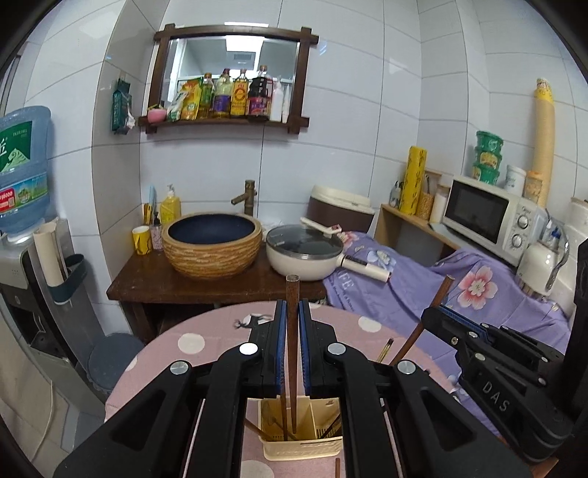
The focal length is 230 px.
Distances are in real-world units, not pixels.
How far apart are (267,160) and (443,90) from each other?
1061 millimetres

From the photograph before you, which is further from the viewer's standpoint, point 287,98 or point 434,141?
point 434,141

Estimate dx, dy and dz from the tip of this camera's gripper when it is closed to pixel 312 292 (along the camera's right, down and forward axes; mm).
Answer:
(65, 116, 618)

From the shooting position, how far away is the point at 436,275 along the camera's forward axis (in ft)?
2.487

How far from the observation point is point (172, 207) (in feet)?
2.922

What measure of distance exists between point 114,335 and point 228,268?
24.84 inches

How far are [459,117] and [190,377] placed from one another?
1311 millimetres

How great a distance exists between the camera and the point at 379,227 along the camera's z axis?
49.71 inches

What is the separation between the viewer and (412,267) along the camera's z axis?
31.83 inches

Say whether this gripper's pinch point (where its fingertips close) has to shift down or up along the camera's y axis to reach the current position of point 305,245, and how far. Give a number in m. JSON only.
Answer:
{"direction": "up", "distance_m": 0.042}

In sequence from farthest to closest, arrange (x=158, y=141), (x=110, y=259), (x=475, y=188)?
(x=158, y=141) → (x=475, y=188) → (x=110, y=259)

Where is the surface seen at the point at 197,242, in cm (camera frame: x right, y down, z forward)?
(-40.2, -1.8, 88.3)

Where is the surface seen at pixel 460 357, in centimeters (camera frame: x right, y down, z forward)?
(9.1, 6.0, 8.7)

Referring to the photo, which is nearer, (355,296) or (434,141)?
(355,296)

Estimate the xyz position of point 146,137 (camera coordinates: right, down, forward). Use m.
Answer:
(-0.681, -0.505, 0.785)

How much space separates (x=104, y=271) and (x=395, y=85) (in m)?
1.633

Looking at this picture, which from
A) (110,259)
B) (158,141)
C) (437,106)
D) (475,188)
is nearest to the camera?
(110,259)

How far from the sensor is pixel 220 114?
2.526 feet

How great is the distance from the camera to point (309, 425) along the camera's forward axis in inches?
9.88

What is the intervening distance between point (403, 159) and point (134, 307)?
1.498 m

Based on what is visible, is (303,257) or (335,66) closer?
(303,257)

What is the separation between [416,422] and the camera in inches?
1.60

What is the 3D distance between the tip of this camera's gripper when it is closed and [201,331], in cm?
49.1

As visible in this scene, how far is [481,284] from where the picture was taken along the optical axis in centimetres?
57.6

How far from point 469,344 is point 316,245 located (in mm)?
694

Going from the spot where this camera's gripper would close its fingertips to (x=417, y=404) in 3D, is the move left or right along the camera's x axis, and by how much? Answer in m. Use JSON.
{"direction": "right", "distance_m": 0.037}

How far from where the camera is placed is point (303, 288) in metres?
0.763
